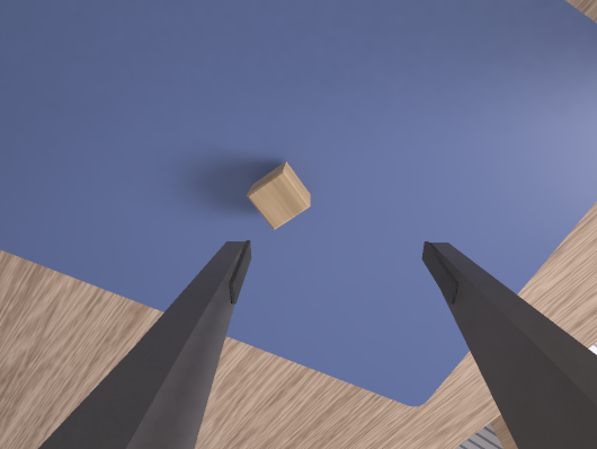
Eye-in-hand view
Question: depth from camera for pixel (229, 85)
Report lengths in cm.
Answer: Around 22.4 cm

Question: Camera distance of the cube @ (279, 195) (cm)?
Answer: Around 22.1 cm

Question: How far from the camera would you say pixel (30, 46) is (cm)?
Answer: Around 22.0 cm

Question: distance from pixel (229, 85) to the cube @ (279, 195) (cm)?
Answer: Around 8.3 cm

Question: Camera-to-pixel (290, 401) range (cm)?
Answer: Around 33.5 cm

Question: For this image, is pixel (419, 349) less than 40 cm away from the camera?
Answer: Yes

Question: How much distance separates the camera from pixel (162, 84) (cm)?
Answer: Around 22.6 cm

